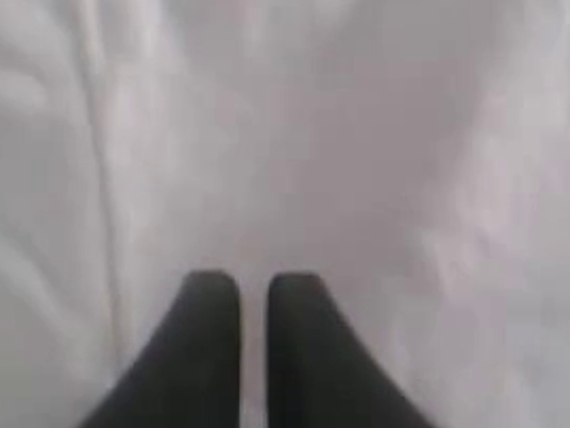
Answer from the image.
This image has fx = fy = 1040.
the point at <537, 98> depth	20.1 cm
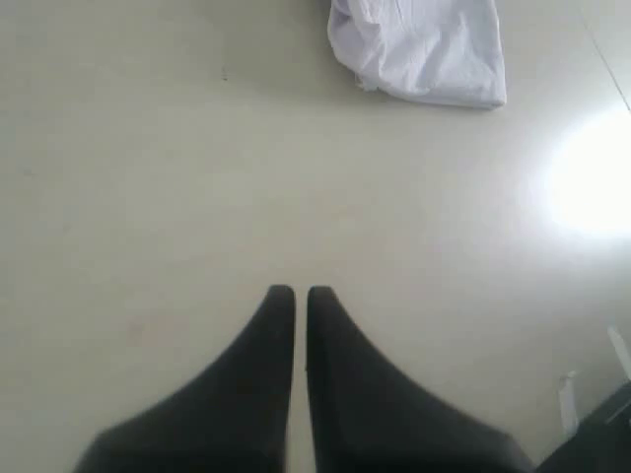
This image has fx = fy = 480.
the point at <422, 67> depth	44.9 cm
